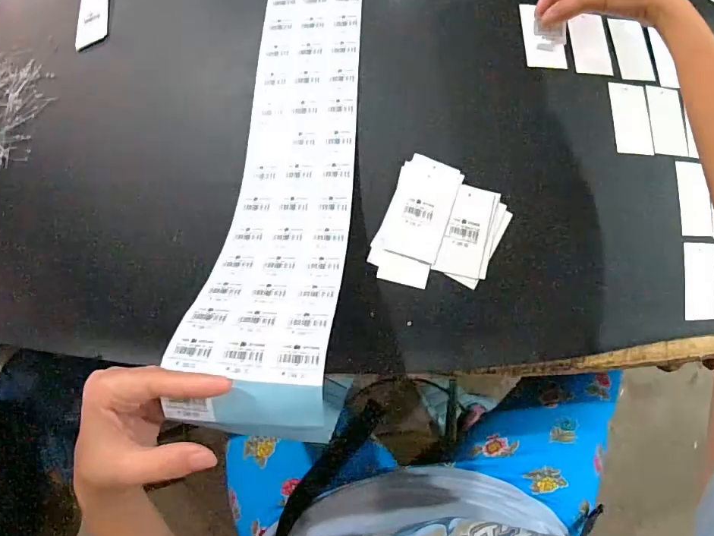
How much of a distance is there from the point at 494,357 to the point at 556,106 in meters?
0.232

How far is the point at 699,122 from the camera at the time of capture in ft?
0.850

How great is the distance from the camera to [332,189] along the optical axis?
37.6 centimetres

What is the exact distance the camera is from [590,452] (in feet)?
1.497

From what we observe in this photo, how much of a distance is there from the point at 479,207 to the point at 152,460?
0.305m

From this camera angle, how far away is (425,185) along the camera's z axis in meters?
0.374

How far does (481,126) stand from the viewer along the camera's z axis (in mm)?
383

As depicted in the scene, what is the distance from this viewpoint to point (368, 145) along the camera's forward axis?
0.389 m

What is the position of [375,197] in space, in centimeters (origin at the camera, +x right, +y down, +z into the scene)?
(1.6, -5.9, 38.5)

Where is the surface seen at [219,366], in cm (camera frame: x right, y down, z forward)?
(-7.7, 5.5, 24.9)

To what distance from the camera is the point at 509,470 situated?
43.7cm

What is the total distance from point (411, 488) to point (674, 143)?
0.419 metres

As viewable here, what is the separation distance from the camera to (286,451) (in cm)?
46.7

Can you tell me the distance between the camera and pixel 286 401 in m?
0.245

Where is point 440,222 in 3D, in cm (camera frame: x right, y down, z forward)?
(6.8, -3.7, 37.4)
